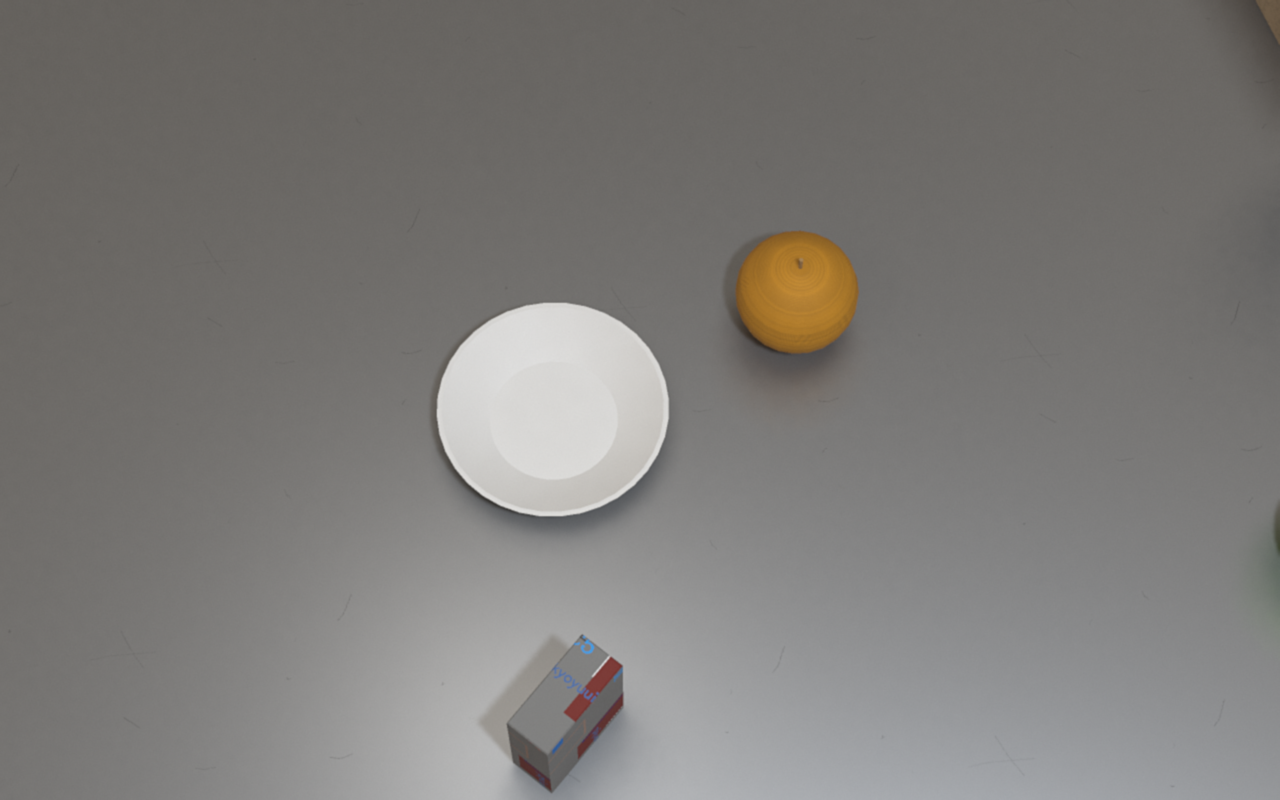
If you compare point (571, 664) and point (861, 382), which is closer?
point (571, 664)

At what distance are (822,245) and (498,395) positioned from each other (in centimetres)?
22.0

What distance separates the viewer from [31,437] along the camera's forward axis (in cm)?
159.6

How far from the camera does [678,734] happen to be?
4.997 ft

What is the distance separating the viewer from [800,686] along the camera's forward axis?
1.535 meters

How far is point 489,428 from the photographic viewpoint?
1594 millimetres

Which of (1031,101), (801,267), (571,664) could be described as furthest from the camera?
(1031,101)

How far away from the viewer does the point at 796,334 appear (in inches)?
61.82

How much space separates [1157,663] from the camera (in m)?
1.541

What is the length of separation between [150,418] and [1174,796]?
65.8 cm

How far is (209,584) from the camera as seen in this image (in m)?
1.559

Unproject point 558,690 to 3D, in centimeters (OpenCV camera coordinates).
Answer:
(-4.5, 16.2, 144.5)

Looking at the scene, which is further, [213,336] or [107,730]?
[213,336]

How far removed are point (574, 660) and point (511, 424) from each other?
0.199 metres

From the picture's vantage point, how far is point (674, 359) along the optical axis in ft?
5.306

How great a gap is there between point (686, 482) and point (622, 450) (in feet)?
0.144

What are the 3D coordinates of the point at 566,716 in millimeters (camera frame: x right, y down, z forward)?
(-41, 176, 1439)
